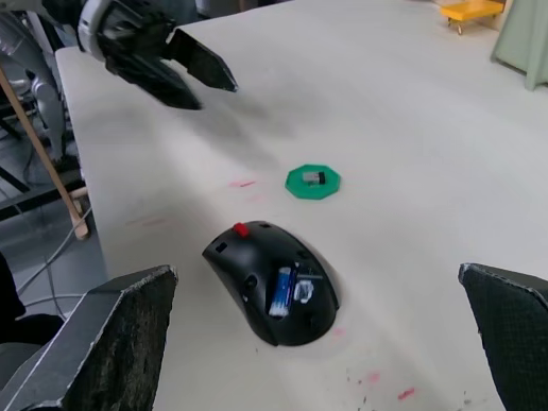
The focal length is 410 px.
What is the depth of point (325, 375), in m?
0.238
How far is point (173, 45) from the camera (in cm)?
37.5
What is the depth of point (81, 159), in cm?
43.4
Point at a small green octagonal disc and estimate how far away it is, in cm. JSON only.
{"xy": [297, 185], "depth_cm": 36.0}
